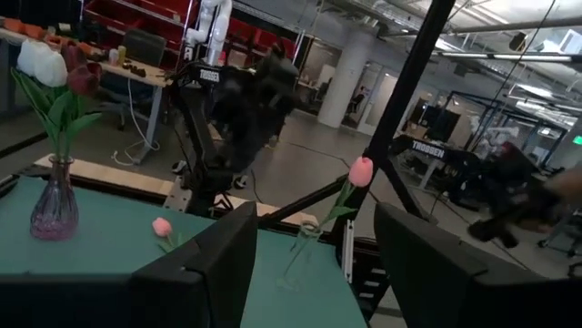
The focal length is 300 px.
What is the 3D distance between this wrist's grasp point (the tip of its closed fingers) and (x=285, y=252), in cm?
62.2

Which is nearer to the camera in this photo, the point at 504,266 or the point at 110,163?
the point at 504,266

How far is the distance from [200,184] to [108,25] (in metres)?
3.538

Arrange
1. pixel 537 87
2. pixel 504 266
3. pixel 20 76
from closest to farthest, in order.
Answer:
pixel 504 266
pixel 20 76
pixel 537 87

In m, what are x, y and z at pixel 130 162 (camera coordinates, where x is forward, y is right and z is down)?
(2.703, -1.499, -0.038)

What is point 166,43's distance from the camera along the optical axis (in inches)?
133.21

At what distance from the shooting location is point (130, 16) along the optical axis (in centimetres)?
347.6

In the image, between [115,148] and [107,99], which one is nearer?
[115,148]

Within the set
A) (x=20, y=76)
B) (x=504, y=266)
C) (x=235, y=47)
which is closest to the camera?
(x=504, y=266)

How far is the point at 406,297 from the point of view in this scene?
84 mm

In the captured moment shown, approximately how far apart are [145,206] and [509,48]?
5.894 meters

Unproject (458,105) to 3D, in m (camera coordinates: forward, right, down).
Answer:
(5.365, 3.042, -1.126)

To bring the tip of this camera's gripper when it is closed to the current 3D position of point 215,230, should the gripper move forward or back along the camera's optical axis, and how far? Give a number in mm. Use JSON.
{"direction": "back", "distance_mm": 29}

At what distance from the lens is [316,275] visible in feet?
2.211

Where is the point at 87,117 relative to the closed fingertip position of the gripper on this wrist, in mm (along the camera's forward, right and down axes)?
(335, -323, -95)

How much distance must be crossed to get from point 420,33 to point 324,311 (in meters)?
0.615

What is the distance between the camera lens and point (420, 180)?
5198mm

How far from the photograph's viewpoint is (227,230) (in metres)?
0.081

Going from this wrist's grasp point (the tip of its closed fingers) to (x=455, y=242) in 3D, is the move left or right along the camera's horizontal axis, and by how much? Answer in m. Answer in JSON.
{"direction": "right", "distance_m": 0.030}

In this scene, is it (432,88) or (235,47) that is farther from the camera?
(432,88)

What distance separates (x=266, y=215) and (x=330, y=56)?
5299 mm

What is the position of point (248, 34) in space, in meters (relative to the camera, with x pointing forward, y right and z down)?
(3.994, -0.602, -1.801)

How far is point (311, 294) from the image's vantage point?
612 millimetres

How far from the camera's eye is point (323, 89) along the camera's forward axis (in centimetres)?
568.9

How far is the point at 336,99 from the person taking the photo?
5.738 metres

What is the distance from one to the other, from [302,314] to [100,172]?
2.000 ft

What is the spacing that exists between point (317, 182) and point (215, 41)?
6.871ft
